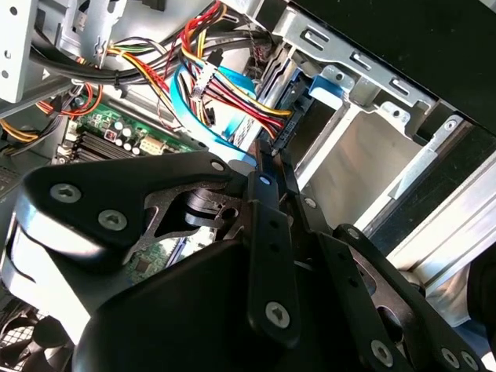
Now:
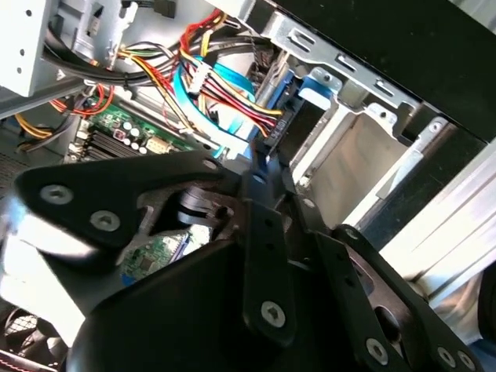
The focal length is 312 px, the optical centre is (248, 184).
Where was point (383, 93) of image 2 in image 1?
[398, 92]
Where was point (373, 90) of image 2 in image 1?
[389, 89]
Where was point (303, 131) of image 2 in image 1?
[312, 131]
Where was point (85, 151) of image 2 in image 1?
[74, 154]
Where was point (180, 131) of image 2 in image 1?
[175, 130]
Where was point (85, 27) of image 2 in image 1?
[70, 22]
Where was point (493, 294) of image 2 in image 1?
[482, 277]
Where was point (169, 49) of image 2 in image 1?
[160, 44]
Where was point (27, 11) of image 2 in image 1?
[12, 8]
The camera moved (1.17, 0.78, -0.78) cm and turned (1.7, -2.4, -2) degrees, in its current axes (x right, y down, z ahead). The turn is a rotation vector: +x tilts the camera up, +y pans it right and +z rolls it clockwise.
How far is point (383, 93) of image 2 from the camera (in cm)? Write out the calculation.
Match in image 1: (398, 92)
Lens distortion: small
Corrected for the turn = (398, 92) rotated by (-1.7, 2.4, 2) degrees = (416, 106)
Parallax in x = 416 - 383 = 33 px
Pixels from centre = 416 - 248 = 168 px
Depth = (focal length × move right - pixels from centre × move ahead) / parallax = (312 × 1.17 - 168 × (-0.78)) / 33 = (365.04 - (-131.04)) / 33 = 496.08 / 33 = 15.0 cm
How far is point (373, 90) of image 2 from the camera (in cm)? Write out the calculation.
Match in image 1: (389, 89)
Lens distortion: small
Corrected for the turn = (389, 89) rotated by (-1.7, 2.4, 2) degrees = (407, 102)
Parallax in x = 407 - 373 = 34 px
Pixels from centre = 407 - 248 = 159 px
Depth = (focal length × move right - pixels from centre × move ahead) / parallax = (312 × 1.17 - 159 × (-0.78)) / 34 = (365.04 - (-124.02)) / 34 = 489.06 / 34 = 14.4 cm
